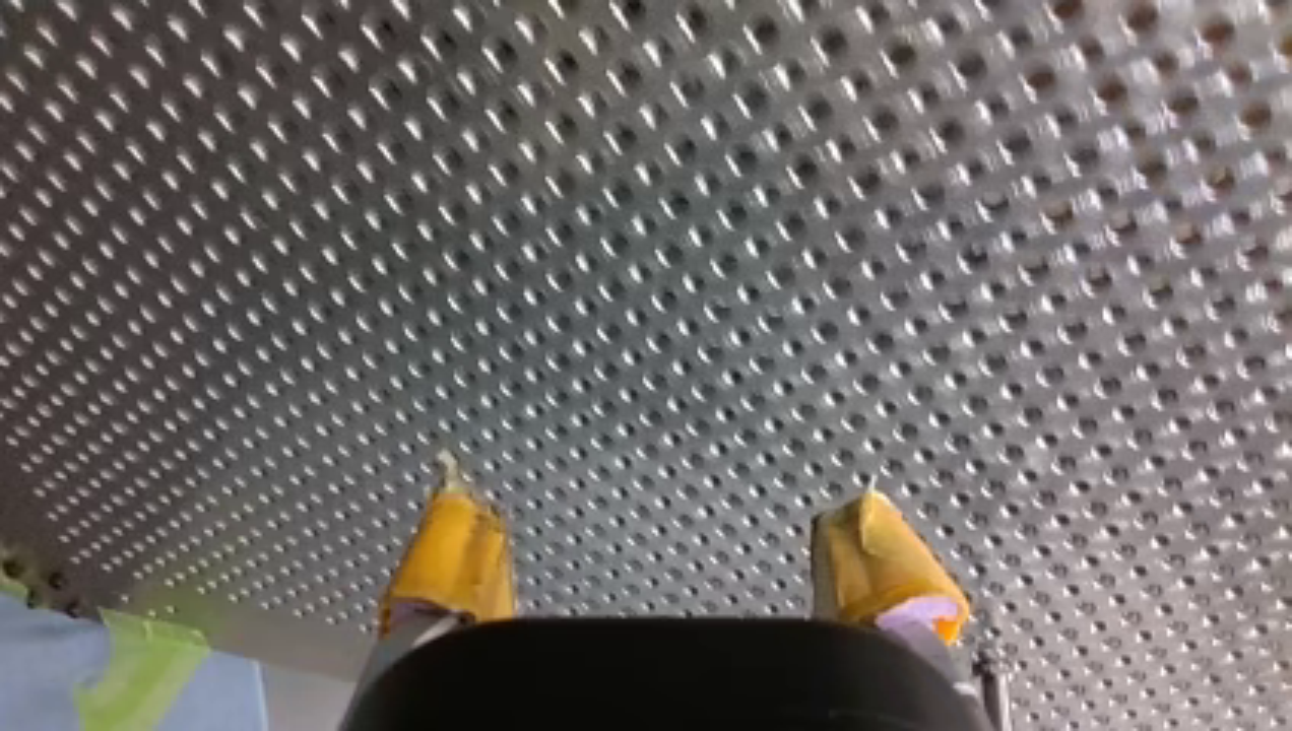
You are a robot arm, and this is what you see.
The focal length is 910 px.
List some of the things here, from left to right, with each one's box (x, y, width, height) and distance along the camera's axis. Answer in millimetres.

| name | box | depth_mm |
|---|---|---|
| light blue sheet | [0, 594, 268, 137] | 640 |
| green tape strip | [73, 609, 137, 122] | 608 |

